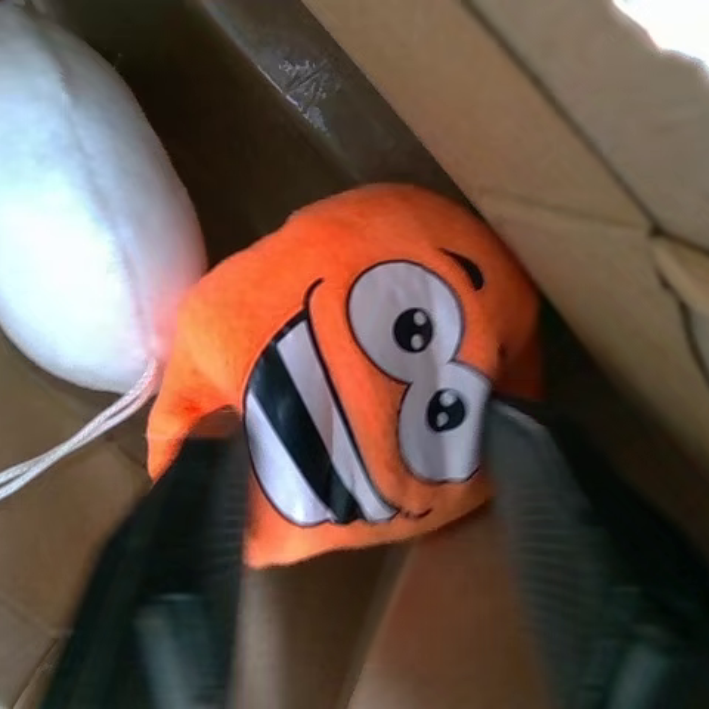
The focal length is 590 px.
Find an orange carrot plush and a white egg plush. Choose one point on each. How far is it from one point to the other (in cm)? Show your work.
Orange carrot plush: pixel (355, 399), depth ≈ 9.3 cm
White egg plush: pixel (53, 266), depth ≈ 11.3 cm
Difference in the image plane ≈ 6.2 cm
Depth difference = 11.3 − 9.3 = 2.0 cm
Total distance = √(difference in the image plane² + depth difference²) = √(6.2² + 2.0²) = 6.5 cm
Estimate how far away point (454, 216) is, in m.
0.107
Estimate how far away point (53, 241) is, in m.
0.112
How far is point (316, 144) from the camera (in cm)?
16.1
